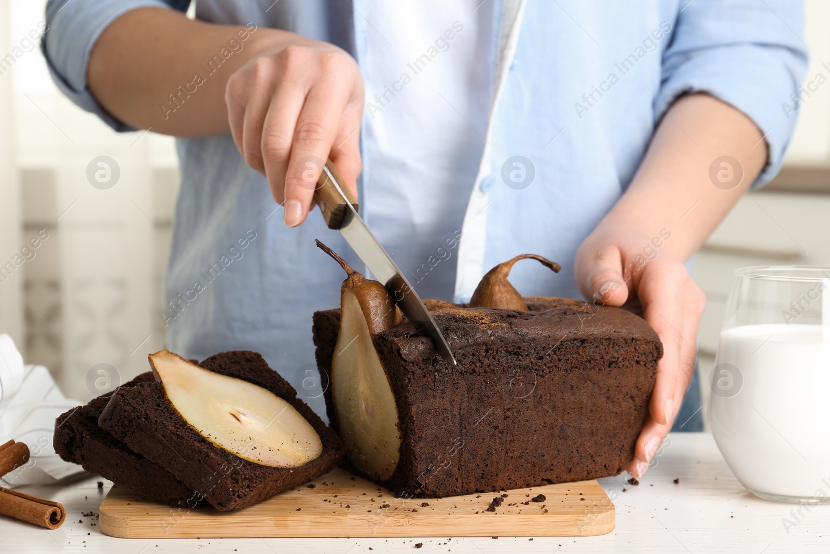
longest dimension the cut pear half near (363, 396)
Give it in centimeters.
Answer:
9.5 cm.
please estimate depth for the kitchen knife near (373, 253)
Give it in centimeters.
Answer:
49.4 cm.
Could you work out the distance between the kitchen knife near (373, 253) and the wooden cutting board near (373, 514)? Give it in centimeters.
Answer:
12.1 cm.
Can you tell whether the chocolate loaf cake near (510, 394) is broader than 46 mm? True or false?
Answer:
True.
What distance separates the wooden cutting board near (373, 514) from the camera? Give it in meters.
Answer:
0.474 m.
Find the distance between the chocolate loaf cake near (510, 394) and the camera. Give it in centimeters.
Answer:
50.7 cm.
